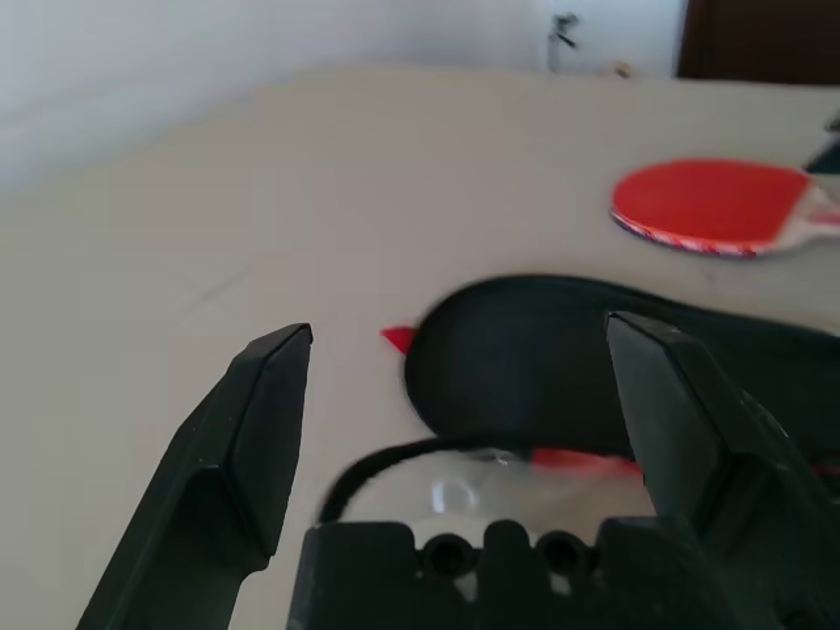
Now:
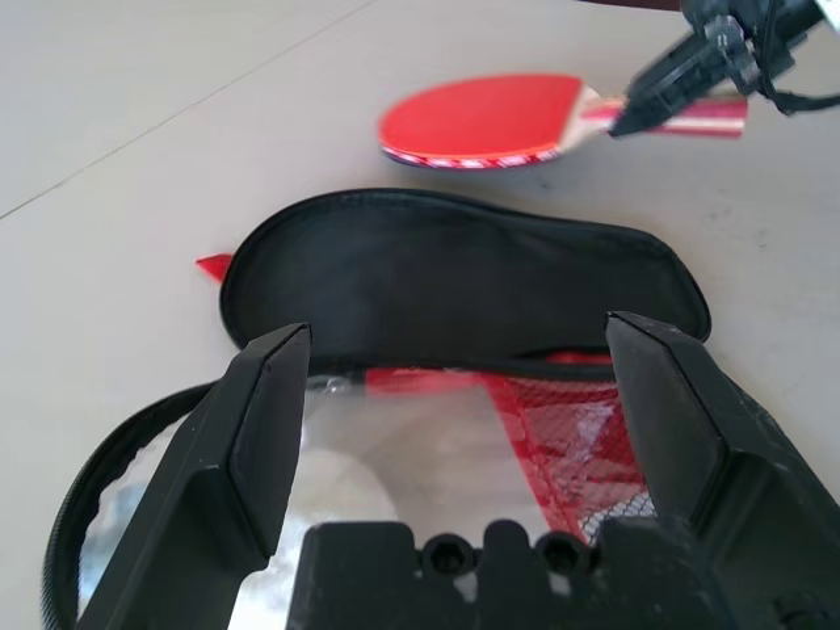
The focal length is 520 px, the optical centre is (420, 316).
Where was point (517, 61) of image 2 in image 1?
[677, 147]
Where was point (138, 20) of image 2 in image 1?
[331, 120]
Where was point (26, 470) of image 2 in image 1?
hidden
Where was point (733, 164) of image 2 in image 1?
out of view
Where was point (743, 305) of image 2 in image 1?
out of view
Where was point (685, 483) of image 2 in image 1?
on the gripper
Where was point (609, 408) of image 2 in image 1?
hidden
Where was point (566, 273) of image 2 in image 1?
[733, 367]
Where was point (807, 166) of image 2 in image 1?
out of view
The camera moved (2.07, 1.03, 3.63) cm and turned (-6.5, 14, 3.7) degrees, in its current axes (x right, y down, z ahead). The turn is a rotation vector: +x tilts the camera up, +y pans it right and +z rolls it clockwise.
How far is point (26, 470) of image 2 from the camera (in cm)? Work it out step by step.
In image 1: hidden, so can't triangulate
Depth by eye: about 24.3 cm
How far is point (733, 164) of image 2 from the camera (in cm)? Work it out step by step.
In image 1: out of view, so can't triangulate
Depth by eye: about 41.4 cm
